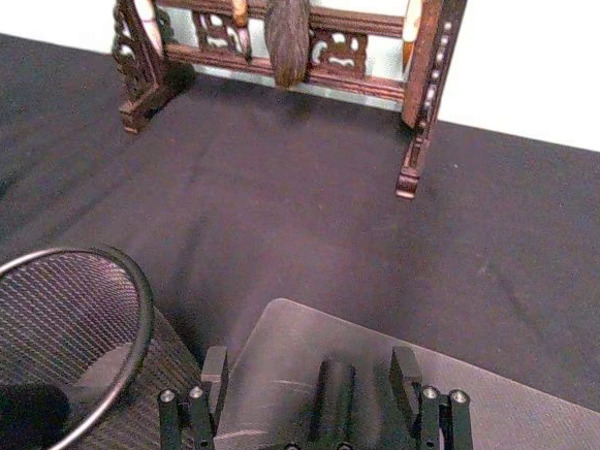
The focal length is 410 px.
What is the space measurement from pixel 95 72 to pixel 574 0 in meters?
0.438

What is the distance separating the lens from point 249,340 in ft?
0.791

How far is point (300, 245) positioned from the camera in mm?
283

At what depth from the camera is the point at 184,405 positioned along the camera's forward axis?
0.135 meters

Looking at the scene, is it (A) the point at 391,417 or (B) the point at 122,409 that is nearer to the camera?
(B) the point at 122,409

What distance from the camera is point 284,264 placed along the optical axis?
0.274m

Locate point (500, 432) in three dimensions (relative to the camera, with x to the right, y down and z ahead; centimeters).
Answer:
(10.0, 10.4, 20.2)

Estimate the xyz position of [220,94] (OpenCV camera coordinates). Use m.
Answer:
(-0.079, -0.129, 0.401)

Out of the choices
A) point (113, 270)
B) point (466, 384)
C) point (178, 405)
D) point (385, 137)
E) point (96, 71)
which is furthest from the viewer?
point (96, 71)

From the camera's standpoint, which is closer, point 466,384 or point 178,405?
point 178,405

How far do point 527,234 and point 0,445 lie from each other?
295 millimetres

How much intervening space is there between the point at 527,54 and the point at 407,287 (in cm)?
19.1

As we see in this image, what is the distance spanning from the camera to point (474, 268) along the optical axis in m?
0.263

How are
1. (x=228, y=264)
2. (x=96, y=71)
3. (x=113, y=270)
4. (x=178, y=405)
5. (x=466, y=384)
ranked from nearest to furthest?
(x=178, y=405), (x=113, y=270), (x=466, y=384), (x=228, y=264), (x=96, y=71)

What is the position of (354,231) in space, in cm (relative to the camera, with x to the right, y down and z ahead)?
(3.8, 0.5, 28.7)

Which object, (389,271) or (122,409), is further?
(389,271)

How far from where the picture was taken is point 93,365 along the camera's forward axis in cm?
22.3

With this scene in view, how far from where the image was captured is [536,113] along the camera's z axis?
0.321 meters

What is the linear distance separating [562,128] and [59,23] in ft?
1.755

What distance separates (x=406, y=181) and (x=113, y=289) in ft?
0.677

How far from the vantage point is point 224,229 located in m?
0.296

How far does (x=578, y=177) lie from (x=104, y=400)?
0.339 metres

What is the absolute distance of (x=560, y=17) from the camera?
0.884ft
